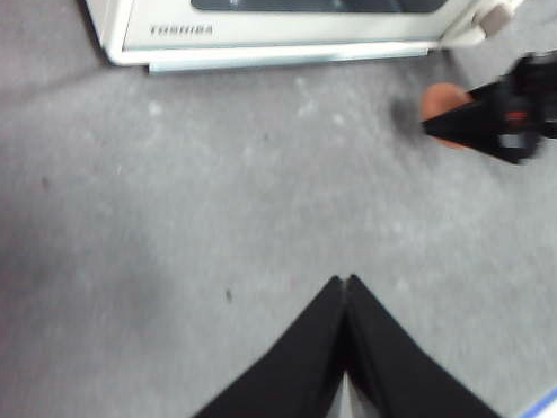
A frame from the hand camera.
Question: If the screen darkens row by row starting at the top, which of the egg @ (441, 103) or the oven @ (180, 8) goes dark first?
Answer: the oven

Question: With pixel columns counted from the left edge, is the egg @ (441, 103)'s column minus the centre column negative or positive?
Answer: positive

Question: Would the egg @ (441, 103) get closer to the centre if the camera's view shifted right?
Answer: yes

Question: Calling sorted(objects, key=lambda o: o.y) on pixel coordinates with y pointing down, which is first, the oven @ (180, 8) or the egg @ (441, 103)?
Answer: the oven

